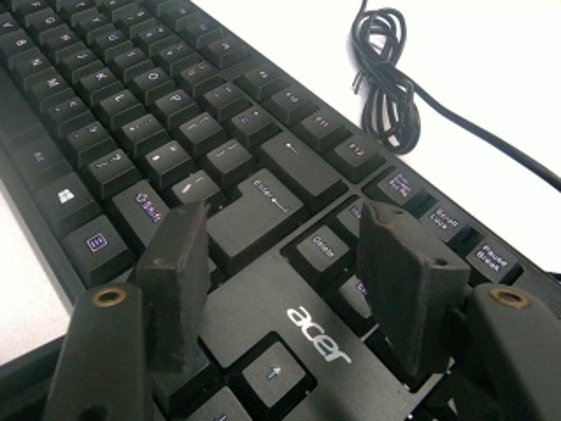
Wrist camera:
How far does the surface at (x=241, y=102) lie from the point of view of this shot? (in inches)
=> 6.4 in
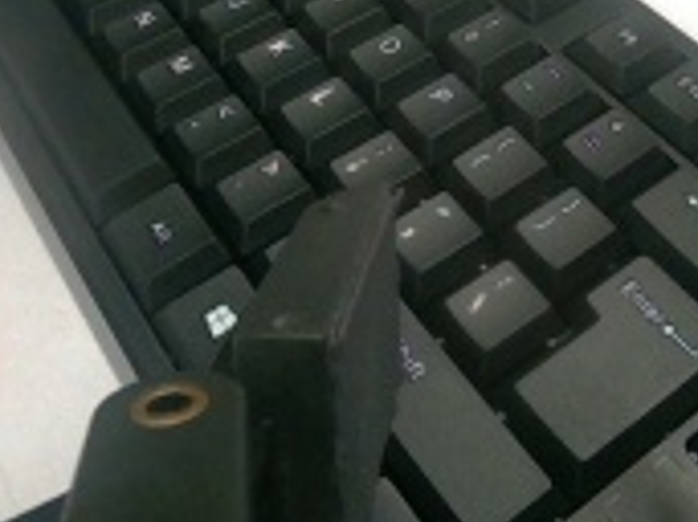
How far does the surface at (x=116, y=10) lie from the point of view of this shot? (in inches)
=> 8.2 in
